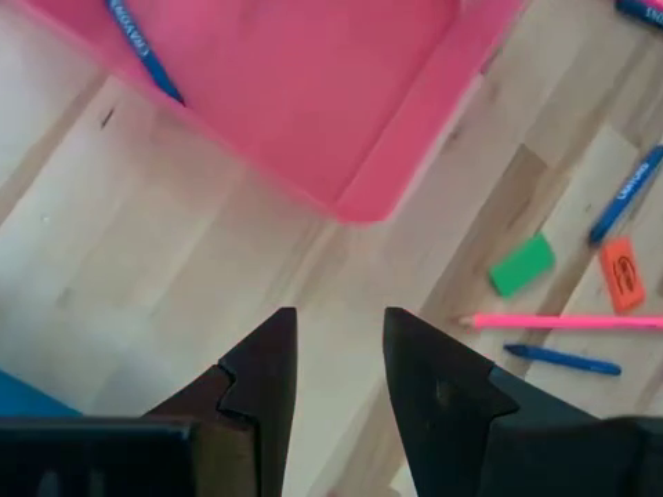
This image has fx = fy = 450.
- The spot at pixel (261, 314) is how far from the spot at pixel (286, 44) in centimeters? Round it.
- 15 centimetres
- Is the spot at pixel (549, 405) further away from the camera than the spot at pixel (261, 314)?
- Nope
- Straight-line distance, the spot at pixel (549, 405) to the spot at pixel (524, 227) in centimeters? Round it.
- 25 centimetres
- Depth reading at the spot at pixel (421, 416) in centimeters? Round it.
- 8 centimetres
- What's the camera depth reading for the spot at pixel (528, 57) in centimeters? Round it.
- 30 centimetres
- which one closer to camera, the spot at pixel (286, 44) or the spot at pixel (524, 227)?
- The spot at pixel (286, 44)
- Camera-to-spot at pixel (507, 145) range in centimeters? Round it.
- 29 centimetres
- Next, the distance between the spot at pixel (507, 145) and the spot at pixel (528, 57). Give it in centimeters. Round it.
- 6 centimetres
